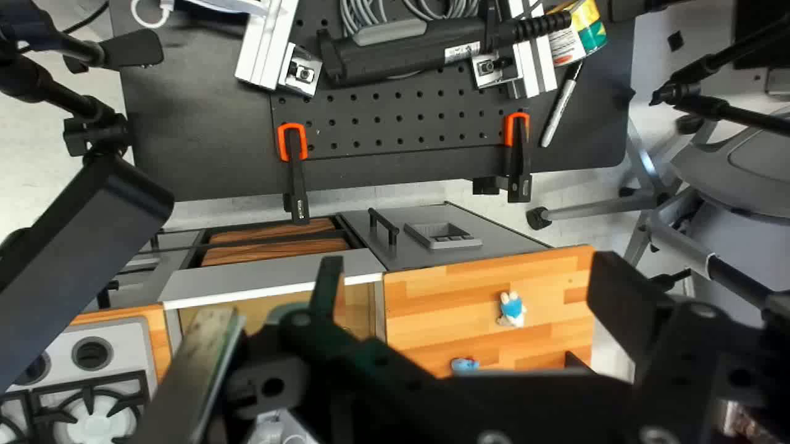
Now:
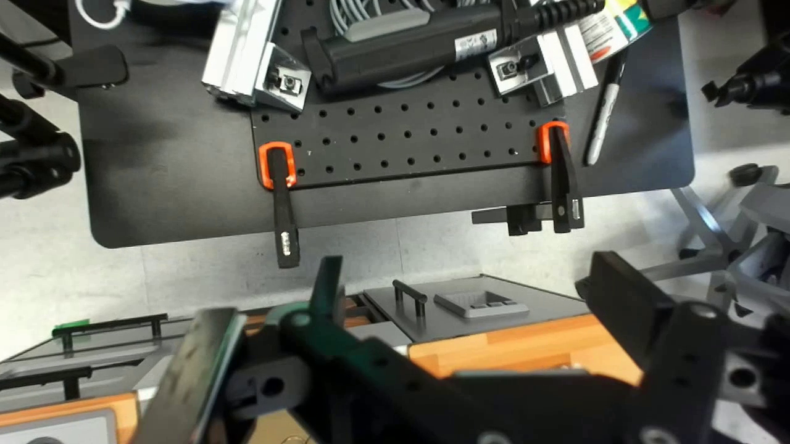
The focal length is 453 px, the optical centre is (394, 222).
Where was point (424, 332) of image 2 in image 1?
[395, 258]
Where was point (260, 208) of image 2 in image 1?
[275, 173]
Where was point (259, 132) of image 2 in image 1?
[277, 113]
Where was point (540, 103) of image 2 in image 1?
[510, 96]
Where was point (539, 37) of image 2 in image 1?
[515, 45]
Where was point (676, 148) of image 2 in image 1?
[614, 135]
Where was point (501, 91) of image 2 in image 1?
[479, 85]
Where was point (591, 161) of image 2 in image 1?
[544, 144]
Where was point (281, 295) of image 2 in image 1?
[263, 212]
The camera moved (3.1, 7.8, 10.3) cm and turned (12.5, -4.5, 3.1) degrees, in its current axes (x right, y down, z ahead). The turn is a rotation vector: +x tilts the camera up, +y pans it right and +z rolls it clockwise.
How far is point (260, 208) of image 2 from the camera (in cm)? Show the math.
Same point in image 1: (275, 173)
Lens distortion: small
Without the rotation = (275, 173) rotated by (-12.5, 4.5, -3.1) degrees = (313, 278)
Parallax in y = 278 - 208 = 70 px
Pixels from centre = 278 - 222 = 56 px
Depth = (focal length · move down - pixels from centre · move ahead) / parallax = (453 · 7.8 - 56 · 10.3) / 70 = (3533.4 - 576.8) / 70 = 2956.6 / 70 = 42.2 cm
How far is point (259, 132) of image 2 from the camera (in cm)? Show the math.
Same point in image 1: (277, 113)
Lens distortion: small
Without the rotation = (277, 113) rotated by (-12.5, 4.5, -3.1) degrees = (314, 220)
Parallax in y = 220 - 132 = 88 px
Pixels from centre = 220 - 222 = -2 px
Depth = (focal length · move down - pixels from centre · move ahead) / parallax = (453 · 7.8 - (-2) · 10.3) / 88 = (3533.4 - (-20.6)) / 88 = 3554 / 88 = 40.4 cm
